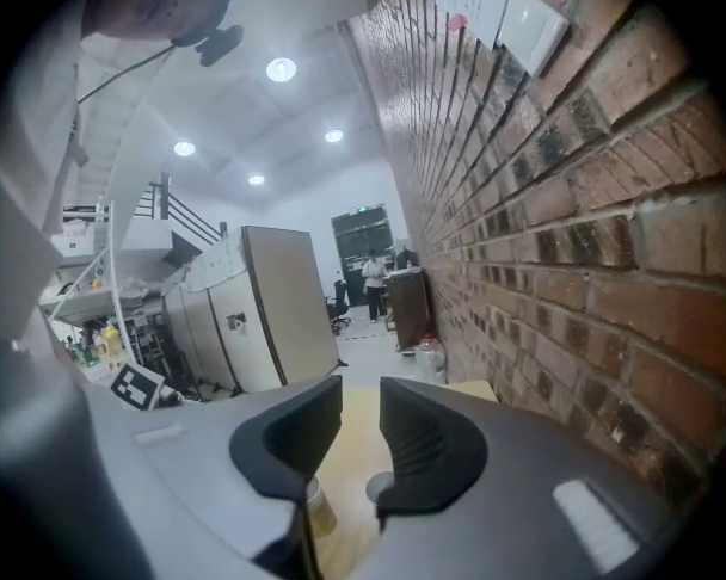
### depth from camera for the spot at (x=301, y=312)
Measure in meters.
1.897

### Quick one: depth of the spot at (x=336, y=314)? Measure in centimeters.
418.2

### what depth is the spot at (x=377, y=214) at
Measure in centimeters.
534.1

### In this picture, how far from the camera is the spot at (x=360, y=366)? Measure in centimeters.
222.8

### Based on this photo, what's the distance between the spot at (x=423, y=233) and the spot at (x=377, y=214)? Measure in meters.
4.074

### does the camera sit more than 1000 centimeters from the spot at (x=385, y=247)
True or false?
false

